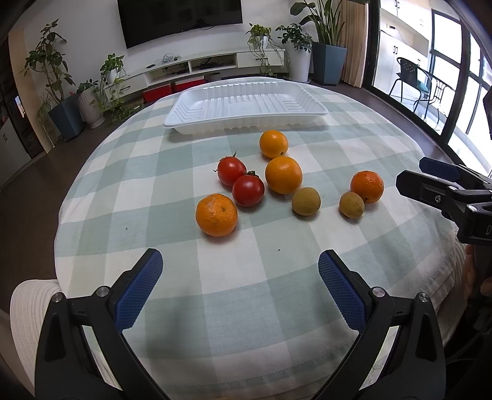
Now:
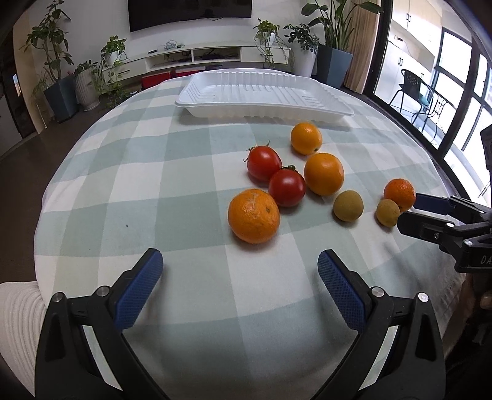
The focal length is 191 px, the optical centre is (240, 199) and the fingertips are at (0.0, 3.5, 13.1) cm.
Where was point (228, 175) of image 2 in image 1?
[204, 183]
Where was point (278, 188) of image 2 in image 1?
[238, 191]
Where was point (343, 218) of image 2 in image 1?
[301, 213]
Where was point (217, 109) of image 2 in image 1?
[199, 126]
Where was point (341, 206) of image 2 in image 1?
[295, 202]
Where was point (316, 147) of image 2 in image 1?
[282, 150]
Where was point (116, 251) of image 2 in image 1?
[118, 248]
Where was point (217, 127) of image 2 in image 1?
[199, 142]
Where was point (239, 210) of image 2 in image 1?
[200, 211]
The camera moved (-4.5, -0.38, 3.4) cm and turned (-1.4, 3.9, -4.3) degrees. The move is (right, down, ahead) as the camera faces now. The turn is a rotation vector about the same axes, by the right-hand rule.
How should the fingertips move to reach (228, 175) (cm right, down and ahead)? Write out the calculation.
Same point in image 1: (204, 183)
Lens distortion: small
Without the rotation = (204, 183) rotated by (1.4, -3.9, 4.3) degrees = (192, 175)
Shift in x = 192 - 228 = -36 px
Pixels from centre = 192 - 240 = -48 px
Depth = (focal length × move right - pixels from centre × move ahead) / shift = (191 × (-4.5) - (-48) × 3.4) / (-36) = (-859.5 - (-163.2)) / (-36) = -696.3 / (-36) = 19.3 cm
Right of the camera = (x - centre x) × depth / focal length = (228 - 240) × 19.3 / 191 = -1.2 cm
Down from the camera = (y - centre y) × depth / focal length = (175 - 199) × 19.3 / 191 = -2.4 cm
From the fingertips = (right, down, depth) - fingertips = (-1.2, -2.4, 19.3) - (0.0, 3.5, 13.1) = (-1.2, -5.9, 6.2) cm
Would the fingertips close on that exact spot? no
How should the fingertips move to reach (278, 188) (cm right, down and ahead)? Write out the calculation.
Same point in image 1: (238, 191)
Lens distortion: small
Without the rotation = (238, 191) rotated by (1.4, -3.9, 4.3) degrees = (226, 186)
Shift in x = 226 - 278 = -52 px
Pixels from centre = 226 - 240 = -14 px
Depth = (focal length × move right - pixels from centre × move ahead) / shift = (191 × (-4.5) - (-14) × 3.4) / (-52) = (-859.5 - (-47.6)) / (-52) = -811.9 / (-52) = 15.6 cm
Right of the camera = (x - centre x) × depth / focal length = (278 - 240) × 15.6 / 191 = 3.1 cm
Down from the camera = (y - centre y) × depth / focal length = (188 - 199) × 15.6 / 191 = -0.9 cm
From the fingertips = (right, down, depth) - fingertips = (3.1, -0.9, 15.6) - (0.0, 3.5, 13.1) = (3.1, -4.4, 2.5) cm
Would the fingertips close on that exact spot? no
